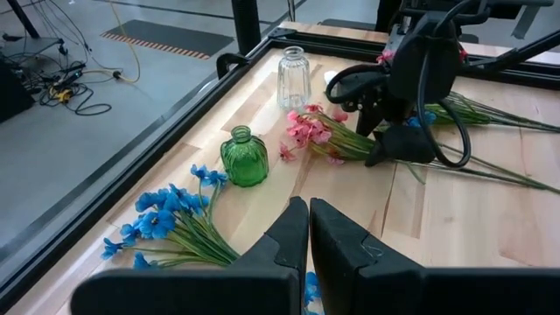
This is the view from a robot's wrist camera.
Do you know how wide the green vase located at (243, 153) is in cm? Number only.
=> 6.3
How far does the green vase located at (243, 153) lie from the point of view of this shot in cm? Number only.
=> 39.2
